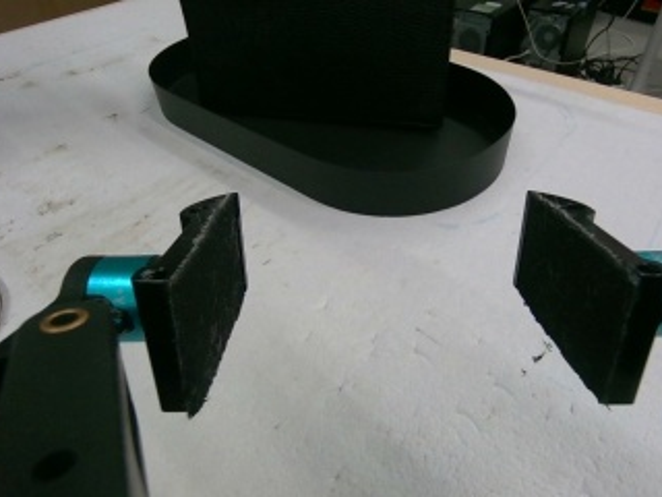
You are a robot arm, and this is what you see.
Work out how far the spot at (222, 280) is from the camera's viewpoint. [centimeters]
9.9 centimeters.
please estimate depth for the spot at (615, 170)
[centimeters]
27.0 centimeters.
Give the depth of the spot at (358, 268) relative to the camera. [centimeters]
22.4 centimeters.
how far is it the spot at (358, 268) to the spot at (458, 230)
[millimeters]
59 millimeters.
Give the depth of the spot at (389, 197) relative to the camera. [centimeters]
24.1 centimeters.
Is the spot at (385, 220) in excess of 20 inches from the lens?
No.
